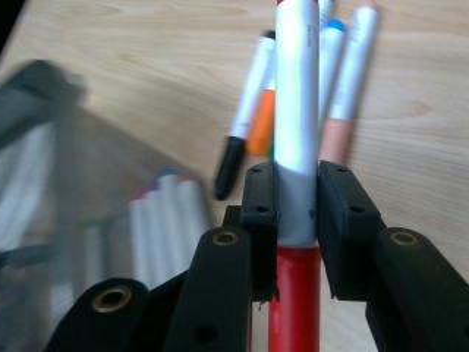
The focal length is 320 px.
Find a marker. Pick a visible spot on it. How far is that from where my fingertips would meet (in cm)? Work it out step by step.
Where the fingertips would meet: pixel (289, 194), depth ≈ 11.2 cm
Marker: pixel (255, 81), depth ≈ 23.7 cm
Forward = object depth - fingertip depth = 23.7 - 11.2 = 12.5 cm
Right of the fingertips ≈ -1.5 cm
Down from the fingertips ≈ -7.6 cm
Straight-line distance = √(forward² + right² + down²) = √(12.5² + (-1.5)² + (-7.6)²) = 14.7 cm
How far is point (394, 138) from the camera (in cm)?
19.7
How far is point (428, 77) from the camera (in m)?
0.196
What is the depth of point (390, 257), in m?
0.065
